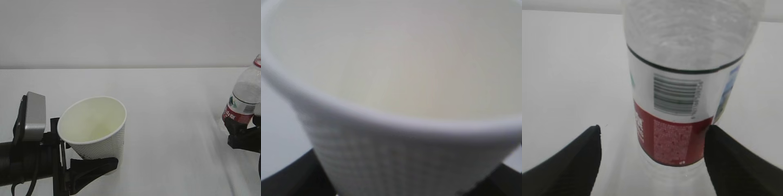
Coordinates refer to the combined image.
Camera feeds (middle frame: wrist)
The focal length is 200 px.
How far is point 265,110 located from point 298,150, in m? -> 0.123 m
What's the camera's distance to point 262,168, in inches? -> 10.5 in
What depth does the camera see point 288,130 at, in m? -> 0.324 m
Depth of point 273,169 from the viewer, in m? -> 0.265 m
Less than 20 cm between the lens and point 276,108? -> no
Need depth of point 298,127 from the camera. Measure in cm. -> 33.0 cm
